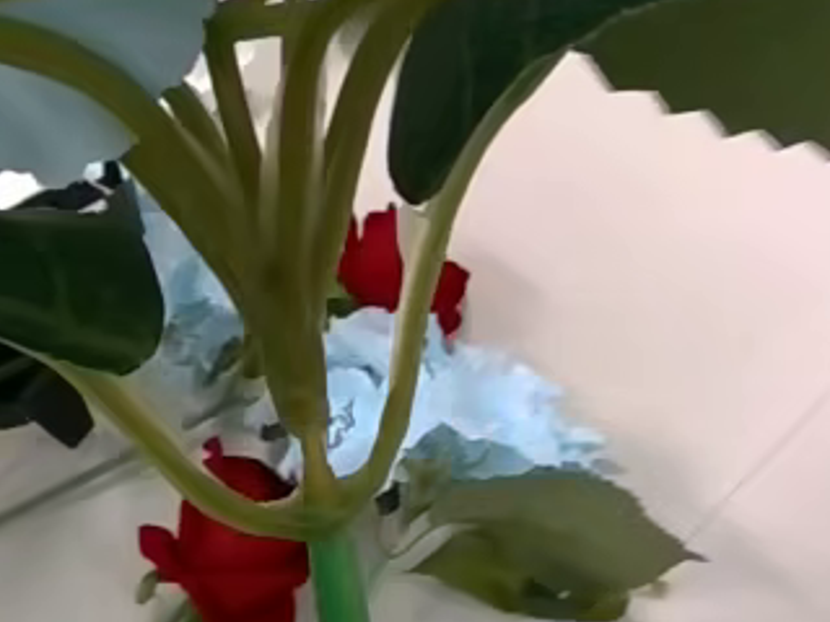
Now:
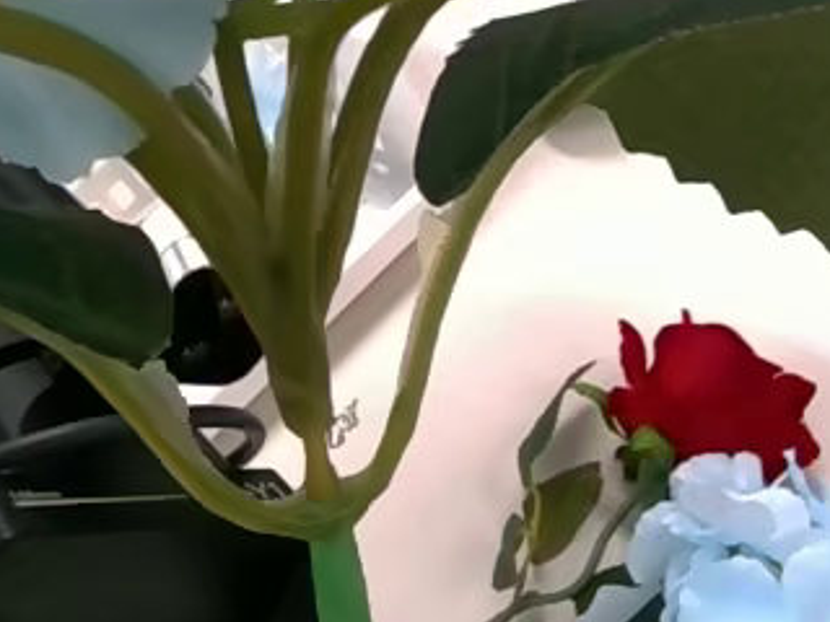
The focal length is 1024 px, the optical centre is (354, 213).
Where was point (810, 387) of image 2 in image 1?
[465, 274]
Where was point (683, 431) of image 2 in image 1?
[364, 290]
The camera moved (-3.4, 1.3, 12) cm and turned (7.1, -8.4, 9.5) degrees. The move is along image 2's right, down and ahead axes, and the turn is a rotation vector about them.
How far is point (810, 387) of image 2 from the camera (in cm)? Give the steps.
Match in image 1: (465, 274)
Lens distortion: small
Without the rotation = (465, 274) rotated by (-7.1, 8.4, -9.5) degrees = (643, 373)
Parallax in x = 643 − 810 = -167 px
Pixels from centre = 643 − 354 = 289 px
Depth = (focal length × move right − pixels from centre × move ahead) / parallax = (1024 × (-3.4) − 289 × 12) / (-167) = (-3481.6 − 3468) / (-167) = -6949.6 / (-167) = 41.6 cm
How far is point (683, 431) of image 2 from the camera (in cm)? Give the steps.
Match in image 1: (364, 290)
Lens distortion: small
Without the rotation = (364, 290) rotated by (-7.1, 8.4, -9.5) degrees = (540, 406)
Parallax in x = 540 − 683 = -143 px
Pixels from centre = 540 − 354 = 186 px
Depth = (focal length × move right − pixels from centre × move ahead) / parallax = (1024 × (-3.4) − 186 × 12) / (-143) = (-3481.6 − 2232) / (-143) = -5713.6 / (-143) = 40.0 cm
